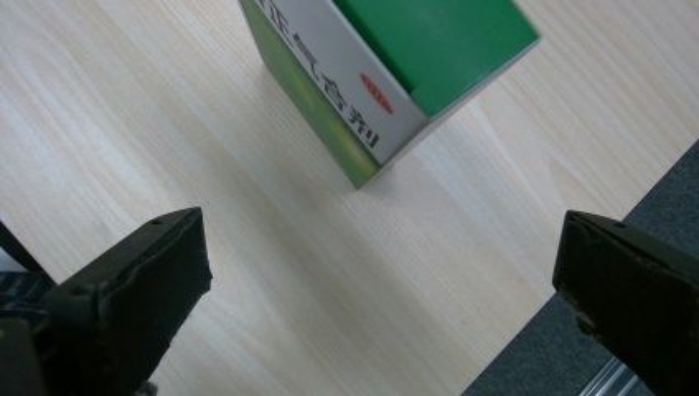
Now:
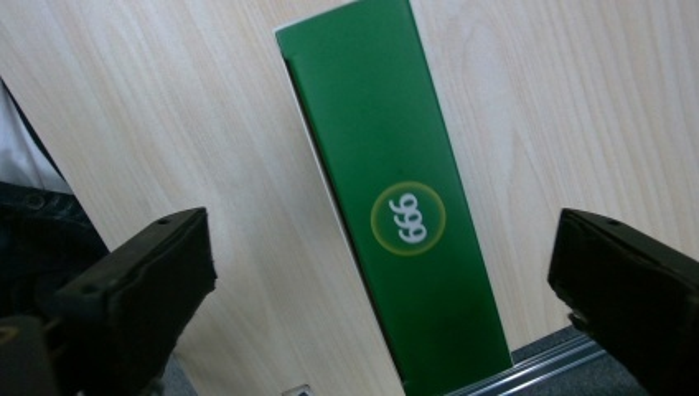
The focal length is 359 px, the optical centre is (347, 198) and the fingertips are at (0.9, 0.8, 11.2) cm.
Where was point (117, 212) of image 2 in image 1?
[71, 244]
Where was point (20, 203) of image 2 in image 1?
out of view
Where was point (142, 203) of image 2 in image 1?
[99, 227]
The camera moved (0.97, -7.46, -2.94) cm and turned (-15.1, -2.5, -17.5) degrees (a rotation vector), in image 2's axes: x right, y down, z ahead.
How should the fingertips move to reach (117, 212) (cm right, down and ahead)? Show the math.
Same point in image 1: (71, 244)
Lens distortion: small
Corrected for the turn = (71, 244) rotated by (15.1, 2.5, 17.5) degrees = (100, 67)
Disparity in y = 67 - 212 = -145 px
Pixels from centre = 67 - 198 = -131 px
Depth = (focal length * move down - pixels from centre * move ahead) / disparity = (359 * (-7.46) - (-131) * (-2.94)) / (-145) = (-2678.14 - 385.14) / (-145) = -3063.28 / (-145) = 21.1 cm
Right of the camera ~ -13.7 cm
Down from the camera ~ 0.8 cm
From the fingertips = (right, down, depth) - fingertips = (-13.7, 0.8, 21.1) - (0.9, 0.8, 11.2) = (-14.6, 0.0, 9.9) cm
If I closed now, would that point be between the fingertips? no
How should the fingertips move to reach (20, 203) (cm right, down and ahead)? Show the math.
Same point in image 1: out of view, so can't triangulate
Estimated depth ~ 24.5 cm
Right of the camera ~ -22.6 cm
Down from the camera ~ 0.4 cm
From the fingertips = (right, down, depth) - fingertips = (-22.6, 0.4, 24.5) - (0.9, 0.8, 11.2) = (-23.5, -0.4, 13.3) cm
If I closed now, would that point be between the fingertips? no
